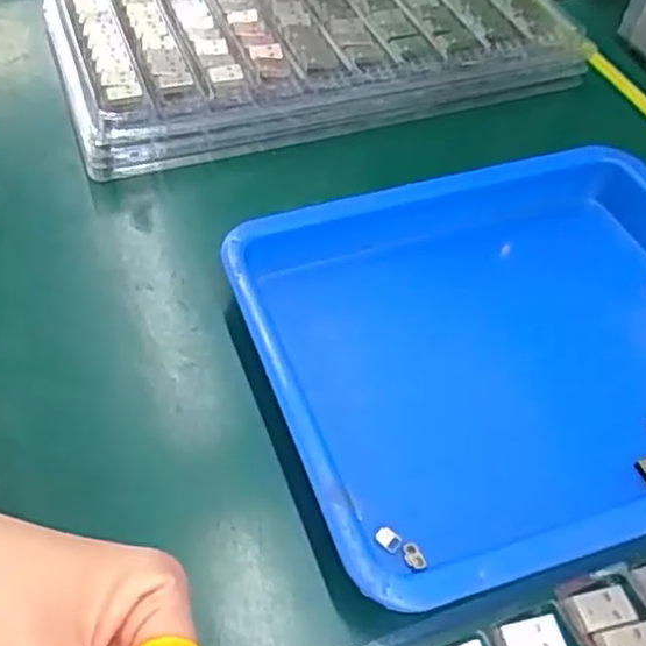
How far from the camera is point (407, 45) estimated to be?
1.417ft

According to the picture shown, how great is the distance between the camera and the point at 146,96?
14.94 inches

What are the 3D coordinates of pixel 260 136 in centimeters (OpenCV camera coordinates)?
(-3.4, -10.1, 40.0)

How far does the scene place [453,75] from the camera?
42.2cm

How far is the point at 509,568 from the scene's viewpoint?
0.859 ft

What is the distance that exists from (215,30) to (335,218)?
15.2 centimetres

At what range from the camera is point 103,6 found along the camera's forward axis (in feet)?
1.415

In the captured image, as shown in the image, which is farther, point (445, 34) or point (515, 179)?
point (445, 34)

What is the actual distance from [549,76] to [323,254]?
0.653ft

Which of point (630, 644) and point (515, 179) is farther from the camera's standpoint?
point (515, 179)

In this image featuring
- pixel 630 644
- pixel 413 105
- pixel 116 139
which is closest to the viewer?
pixel 630 644

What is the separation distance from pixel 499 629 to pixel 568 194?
0.213 metres

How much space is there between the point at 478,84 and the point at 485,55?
0.019 meters

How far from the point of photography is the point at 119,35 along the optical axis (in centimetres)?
40.7

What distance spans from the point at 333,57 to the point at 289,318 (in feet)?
0.545

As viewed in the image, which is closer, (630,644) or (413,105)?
(630,644)

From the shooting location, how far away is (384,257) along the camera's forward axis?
36.2cm

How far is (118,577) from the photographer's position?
0.202 meters

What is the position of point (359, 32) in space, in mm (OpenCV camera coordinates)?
(21, -170, 432)

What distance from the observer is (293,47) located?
1.357ft

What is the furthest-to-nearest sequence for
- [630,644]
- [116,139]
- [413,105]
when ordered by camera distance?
[413,105] > [116,139] > [630,644]

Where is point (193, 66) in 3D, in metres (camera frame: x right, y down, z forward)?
(-0.070, -0.140, 0.397)

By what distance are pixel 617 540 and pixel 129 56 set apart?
1.062 feet
